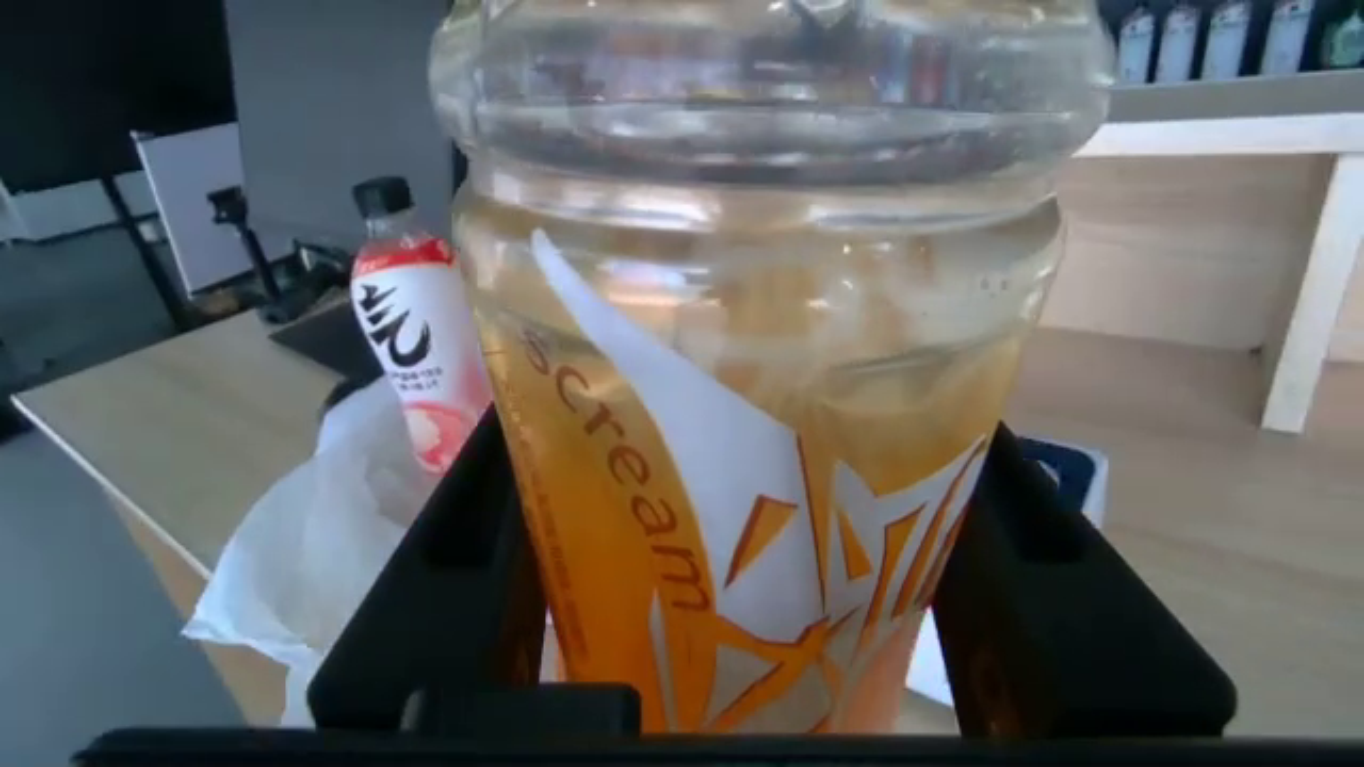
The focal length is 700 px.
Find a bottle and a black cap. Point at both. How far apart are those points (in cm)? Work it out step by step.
Bottle: pixel (410, 301), depth ~ 35.5 cm
Black cap: pixel (380, 194), depth ~ 35.7 cm
Gap across the image ~ 5.8 cm
Depth gap = 35.7 - 35.5 = 0.2 cm
Straight-line distance = sqrt(gap across the image**2 + depth gap**2) = sqrt(5.8**2 + 0.2**2) = 5.8 cm
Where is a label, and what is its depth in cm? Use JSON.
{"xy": [1224, 62], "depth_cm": 143.0}
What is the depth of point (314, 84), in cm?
60.8
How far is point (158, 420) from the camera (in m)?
0.602
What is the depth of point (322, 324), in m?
0.729
